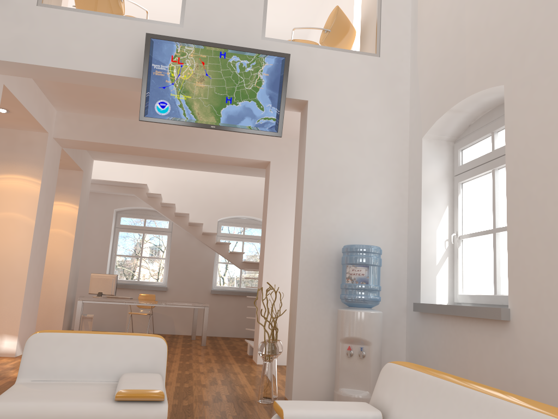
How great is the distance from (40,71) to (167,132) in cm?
255

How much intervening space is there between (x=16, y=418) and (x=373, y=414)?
6.04ft

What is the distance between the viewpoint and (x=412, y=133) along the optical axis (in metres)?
5.07

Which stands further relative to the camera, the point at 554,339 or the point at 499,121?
the point at 499,121

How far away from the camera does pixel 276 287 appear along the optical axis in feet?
23.3

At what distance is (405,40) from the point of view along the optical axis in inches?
210

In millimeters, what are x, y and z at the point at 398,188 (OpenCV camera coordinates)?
(1247, -219, 5038)

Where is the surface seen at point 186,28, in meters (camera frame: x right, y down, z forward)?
(-0.94, -1.84, 4.91)

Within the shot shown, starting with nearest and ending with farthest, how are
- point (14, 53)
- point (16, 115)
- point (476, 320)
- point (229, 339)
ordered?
point (476, 320) → point (14, 53) → point (16, 115) → point (229, 339)

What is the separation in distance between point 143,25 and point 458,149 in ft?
11.1

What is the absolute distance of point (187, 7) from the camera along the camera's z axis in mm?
4946

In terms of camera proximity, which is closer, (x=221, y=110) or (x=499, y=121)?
(x=499, y=121)

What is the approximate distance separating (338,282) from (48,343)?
2642 mm

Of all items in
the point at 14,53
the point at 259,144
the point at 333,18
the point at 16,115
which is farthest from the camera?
the point at 259,144

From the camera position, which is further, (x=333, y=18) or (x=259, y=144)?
(x=259, y=144)

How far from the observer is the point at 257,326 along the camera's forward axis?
718cm

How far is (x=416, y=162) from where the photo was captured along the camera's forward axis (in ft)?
16.2

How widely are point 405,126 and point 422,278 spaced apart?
5.38 ft

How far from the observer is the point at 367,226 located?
491 cm

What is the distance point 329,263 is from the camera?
4.78m

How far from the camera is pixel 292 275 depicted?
5007 millimetres

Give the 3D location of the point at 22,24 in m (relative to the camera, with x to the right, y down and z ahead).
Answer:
(-2.46, -1.77, 4.62)

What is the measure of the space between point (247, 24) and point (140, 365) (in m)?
3.52
